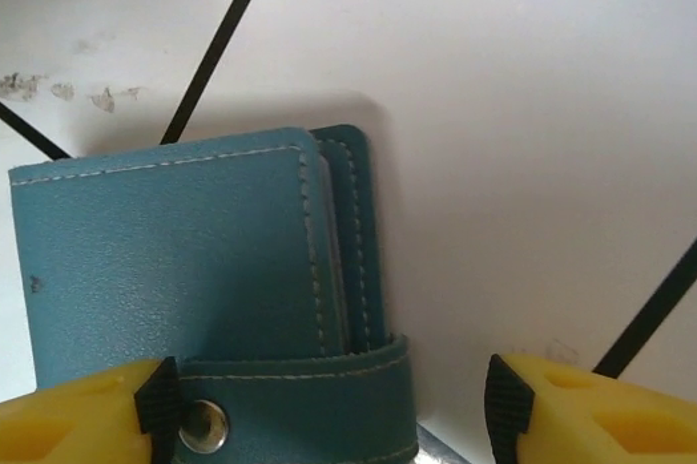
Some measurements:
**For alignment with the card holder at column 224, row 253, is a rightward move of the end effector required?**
Nope

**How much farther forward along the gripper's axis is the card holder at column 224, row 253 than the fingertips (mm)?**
I'd say 11 mm.

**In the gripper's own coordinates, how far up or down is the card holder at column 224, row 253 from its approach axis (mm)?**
Move 20 mm up.

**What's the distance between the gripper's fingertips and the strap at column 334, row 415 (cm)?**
Roughly 0.6 cm.

